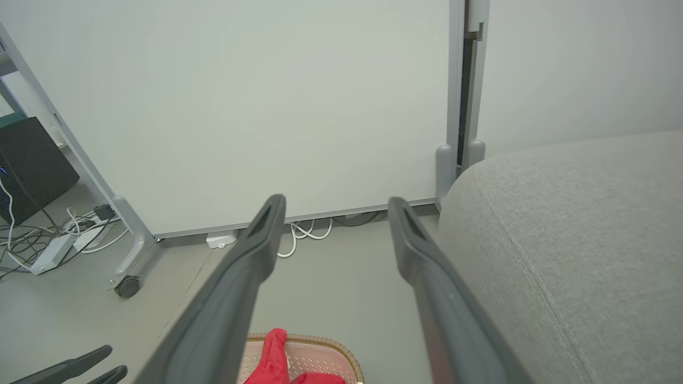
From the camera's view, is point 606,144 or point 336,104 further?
point 336,104

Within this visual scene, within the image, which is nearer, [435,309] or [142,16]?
[435,309]

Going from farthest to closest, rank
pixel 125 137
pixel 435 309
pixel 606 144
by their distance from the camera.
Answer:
pixel 125 137, pixel 606 144, pixel 435 309

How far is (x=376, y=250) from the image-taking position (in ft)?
2.40

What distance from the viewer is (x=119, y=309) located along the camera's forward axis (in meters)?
0.71

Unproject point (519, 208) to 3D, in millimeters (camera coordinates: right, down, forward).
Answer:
(199, 21, 283)

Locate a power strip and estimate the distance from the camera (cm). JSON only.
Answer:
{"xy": [50, 256], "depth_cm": 94.7}

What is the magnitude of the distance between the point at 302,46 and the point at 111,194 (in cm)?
72.7

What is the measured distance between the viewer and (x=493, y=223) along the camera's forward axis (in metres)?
0.29

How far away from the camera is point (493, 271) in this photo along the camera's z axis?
10.46 inches

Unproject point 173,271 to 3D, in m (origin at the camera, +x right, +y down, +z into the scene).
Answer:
(-0.520, 0.256, 0.800)

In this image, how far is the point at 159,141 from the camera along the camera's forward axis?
0.67 m

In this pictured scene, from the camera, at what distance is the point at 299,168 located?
0.70 meters

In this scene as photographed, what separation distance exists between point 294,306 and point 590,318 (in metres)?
0.57

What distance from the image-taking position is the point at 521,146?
655 mm

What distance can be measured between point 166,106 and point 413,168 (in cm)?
63.5

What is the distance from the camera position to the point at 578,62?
1.754 ft

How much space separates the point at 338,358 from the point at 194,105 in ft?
2.01
